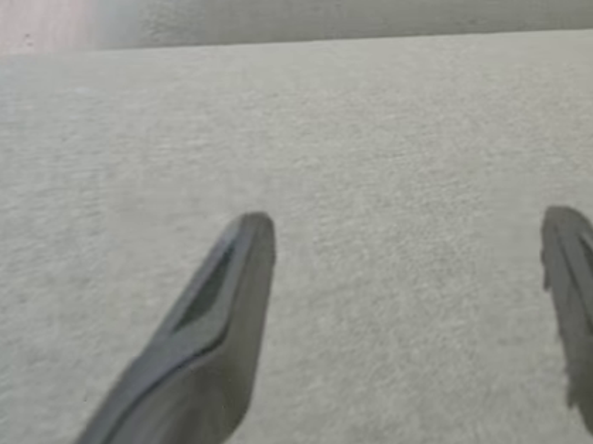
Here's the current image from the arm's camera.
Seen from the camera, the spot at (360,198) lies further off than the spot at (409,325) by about 42 millimeters.
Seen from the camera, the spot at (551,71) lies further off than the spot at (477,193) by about 92 millimeters.
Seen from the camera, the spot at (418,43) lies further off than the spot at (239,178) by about 122 millimeters.
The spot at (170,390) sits 78 millimeters from the camera.
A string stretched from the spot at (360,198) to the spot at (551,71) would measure 155 millimeters.
